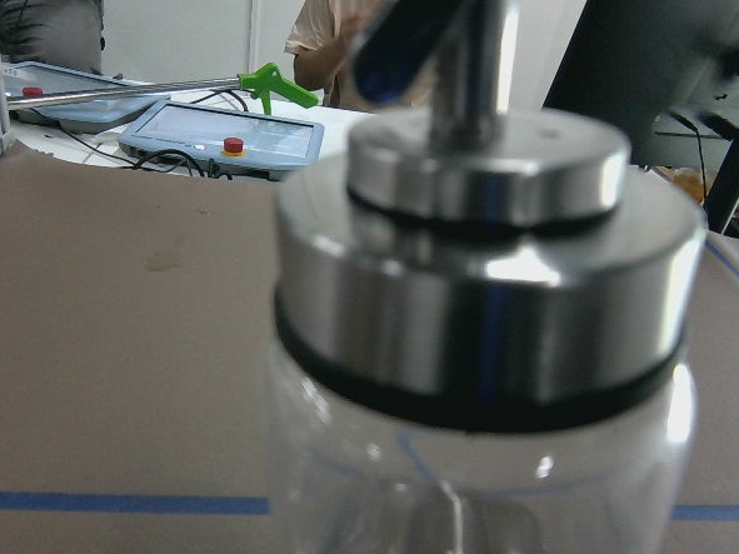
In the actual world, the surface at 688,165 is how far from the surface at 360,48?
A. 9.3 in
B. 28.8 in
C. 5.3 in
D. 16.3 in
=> B
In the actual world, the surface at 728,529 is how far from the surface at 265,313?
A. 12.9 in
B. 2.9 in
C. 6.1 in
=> A
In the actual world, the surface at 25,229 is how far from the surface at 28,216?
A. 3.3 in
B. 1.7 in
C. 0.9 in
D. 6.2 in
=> C
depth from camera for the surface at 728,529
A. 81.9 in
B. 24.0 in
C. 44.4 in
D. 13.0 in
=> D
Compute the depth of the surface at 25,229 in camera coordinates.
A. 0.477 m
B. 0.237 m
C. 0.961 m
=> A
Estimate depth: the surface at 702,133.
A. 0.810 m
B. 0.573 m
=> A
